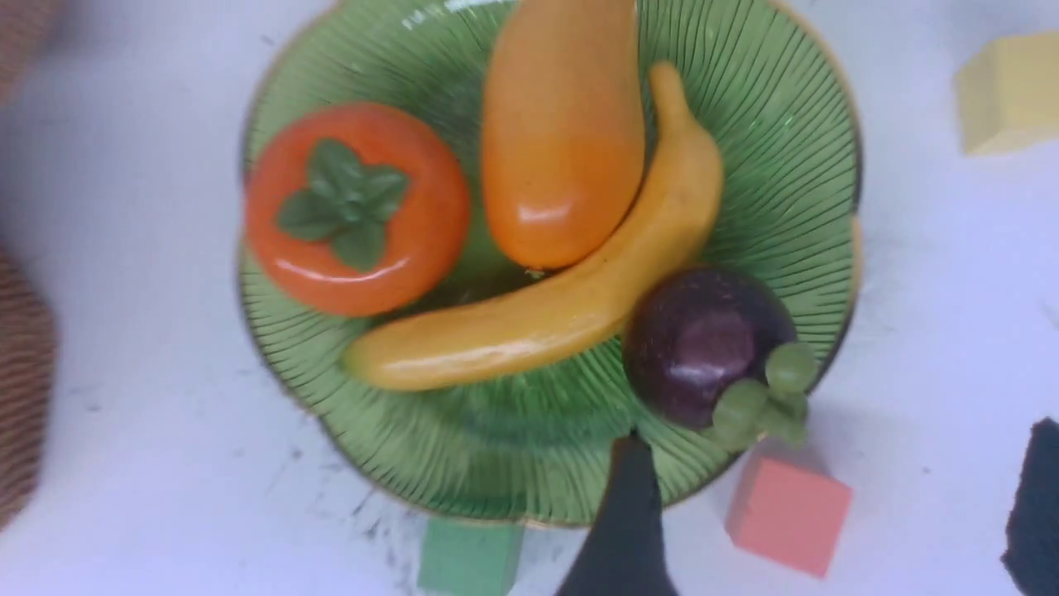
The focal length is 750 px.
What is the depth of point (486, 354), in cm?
30.0
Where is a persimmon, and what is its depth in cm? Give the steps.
Position in the image: (358, 195)
Edges: (263, 268), (450, 151)
Size in the image = √((450 - 263)² + (268 - 151)²) = 221 px
Actual size ≈ 8.7 cm
Depth = focal length · actual size / size in the image = 750 · 8.7 / 221 = 29.5 cm
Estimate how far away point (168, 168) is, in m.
0.381
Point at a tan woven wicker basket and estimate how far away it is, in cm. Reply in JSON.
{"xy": [27, 336], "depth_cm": 36.4}
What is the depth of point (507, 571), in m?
0.312
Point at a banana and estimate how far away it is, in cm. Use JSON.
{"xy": [509, 334], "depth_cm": 29.8}
